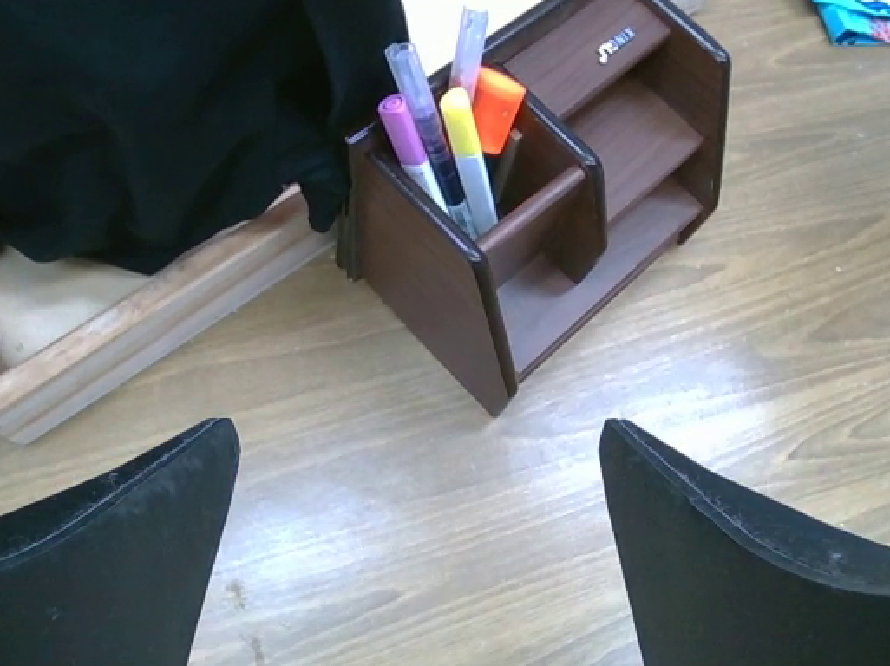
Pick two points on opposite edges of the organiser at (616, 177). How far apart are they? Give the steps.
Real size ≈ 22.1 cm
Opposite edges: (391, 307), (695, 25)
Apparent size = √((695 - 391)² + (307 - 25)²) = 415 px
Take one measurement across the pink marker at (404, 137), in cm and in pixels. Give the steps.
Real size ≈ 4.8 cm
Opposite edges: (388, 98), (429, 196)
Apparent size = √((429 - 388)² + (196 - 98)²) = 106 px
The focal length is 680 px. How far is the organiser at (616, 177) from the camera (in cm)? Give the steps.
Distance = focal length × real size / apparent size = 680 × 22.1 / 415 = 36.2 cm
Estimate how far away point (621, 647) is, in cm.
36.5
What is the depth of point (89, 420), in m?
0.38
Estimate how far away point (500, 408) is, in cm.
38.4
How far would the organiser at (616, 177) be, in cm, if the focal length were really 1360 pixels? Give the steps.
Distance = focal length × real size / apparent size = 1360 × 22.1 / 415 = 72.4 cm
